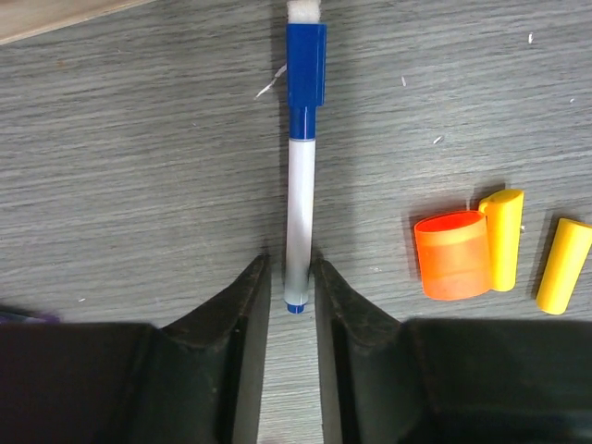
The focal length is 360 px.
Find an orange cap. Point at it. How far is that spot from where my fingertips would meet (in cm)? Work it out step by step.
Where the fingertips would meet: pixel (291, 264), depth ≈ 14.9 cm
Orange cap: pixel (450, 240), depth ≈ 13.3 cm
Ahead = object depth − fingertip depth = 13.3 − 14.9 = -1.6 cm
Right of the fingertips ≈ 5.9 cm
Down from the fingertips ≈ -1.0 cm
Total distance = √(ahead² + right² + down²) = √((-1.6)² + 5.9² + (-1.0)²) = 6.2 cm
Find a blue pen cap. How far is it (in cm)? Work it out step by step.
Location: (305, 39)
Opposite edges: (287, 66), (325, 66)
Size in pixels = 325 − 287 = 38 px
True size ≈ 1.2 cm
Depth = focal length × true size / size in pixels = 360 × 1.2 / 38 = 11.4 cm
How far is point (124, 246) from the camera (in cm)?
14.6
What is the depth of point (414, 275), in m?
0.155
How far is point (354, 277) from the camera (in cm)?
15.4
